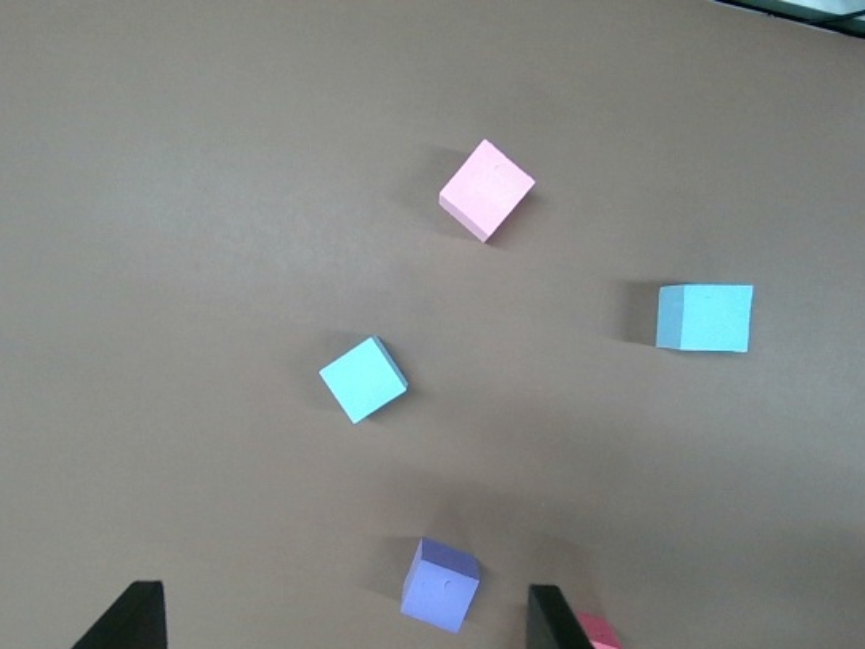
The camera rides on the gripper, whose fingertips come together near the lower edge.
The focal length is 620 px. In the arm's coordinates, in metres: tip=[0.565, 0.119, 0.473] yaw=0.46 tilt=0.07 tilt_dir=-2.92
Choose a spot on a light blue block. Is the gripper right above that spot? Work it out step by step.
Light blue block: pixel (364, 380)
Where the gripper would land: (407, 414)
Error right in the picture ≈ -0.038 m
Error up in the picture ≈ 0.040 m
Picture right, in the arm's axes = (cos(yaw), sin(yaw)) = (cos(0.46), sin(0.46)) = (0.896, 0.444)
Picture up, in the arm's axes = (-sin(yaw), cos(yaw)) = (-0.444, 0.896)
Move = error right × picture right + error up × picture up = -0.038 × (0.896, 0.444) + 0.040 × (-0.444, 0.896) = (-0.052, 0.019) m
Target = tip + move = (0.565, 0.119) + (-0.052, 0.019) = (0.513, 0.138) m
Distance to move = √((-0.052)² + 0.019²) = 0.055 m
Lined up (within 0.02 m)? 0.055 ≥ 0.02, so no
